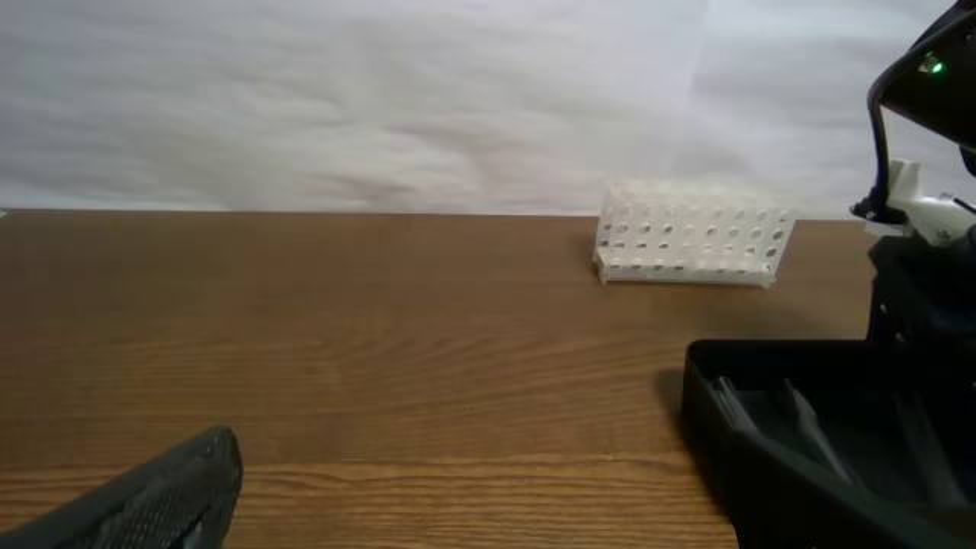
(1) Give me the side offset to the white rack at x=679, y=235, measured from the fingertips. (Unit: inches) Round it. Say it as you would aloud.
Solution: right seven inches
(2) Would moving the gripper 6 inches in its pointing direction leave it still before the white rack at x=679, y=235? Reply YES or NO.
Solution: YES
